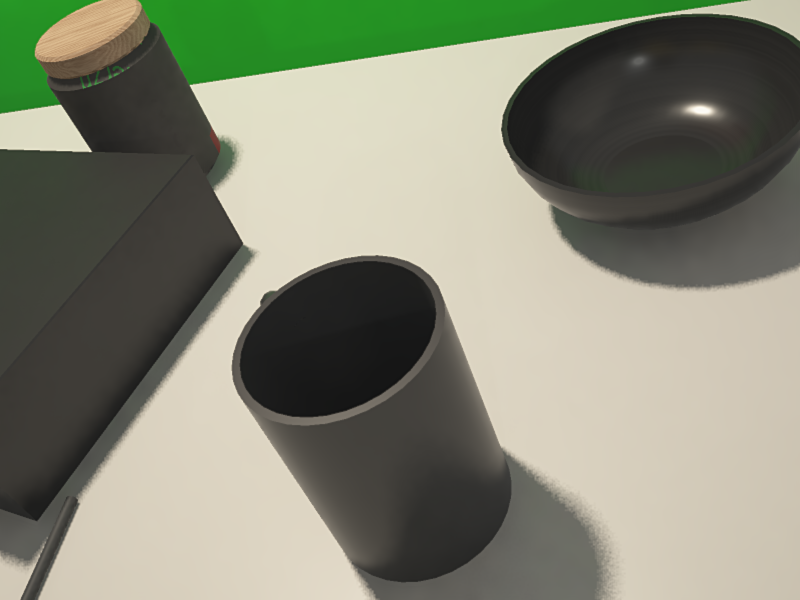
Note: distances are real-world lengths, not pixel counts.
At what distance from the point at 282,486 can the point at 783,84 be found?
0.306 m

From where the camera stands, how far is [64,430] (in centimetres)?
43.4

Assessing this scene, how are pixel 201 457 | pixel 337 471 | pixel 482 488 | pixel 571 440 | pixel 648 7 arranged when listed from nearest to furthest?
1. pixel 337 471
2. pixel 482 488
3. pixel 571 440
4. pixel 201 457
5. pixel 648 7

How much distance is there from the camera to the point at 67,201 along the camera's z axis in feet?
1.624

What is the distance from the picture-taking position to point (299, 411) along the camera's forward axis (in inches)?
13.81

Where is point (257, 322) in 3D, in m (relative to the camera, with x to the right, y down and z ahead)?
(-0.051, 0.008, 0.323)

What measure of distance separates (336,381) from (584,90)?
0.764ft

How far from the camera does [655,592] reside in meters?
0.313

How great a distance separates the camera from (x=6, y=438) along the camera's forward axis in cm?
40.6

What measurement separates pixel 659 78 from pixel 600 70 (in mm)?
32

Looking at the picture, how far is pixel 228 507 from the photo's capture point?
1.303 feet

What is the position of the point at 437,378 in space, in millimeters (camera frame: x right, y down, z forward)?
(12, 25, 289)

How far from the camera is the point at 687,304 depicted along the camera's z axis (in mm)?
399

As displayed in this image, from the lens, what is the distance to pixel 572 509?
345 mm

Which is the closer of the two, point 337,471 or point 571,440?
point 337,471

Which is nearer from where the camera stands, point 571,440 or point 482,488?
point 482,488

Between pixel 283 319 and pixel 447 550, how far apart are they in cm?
10.4

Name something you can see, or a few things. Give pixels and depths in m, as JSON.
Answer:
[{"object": "bowl", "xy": [658, 119], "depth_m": 0.488}, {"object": "jar", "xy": [124, 84], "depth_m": 0.536}]
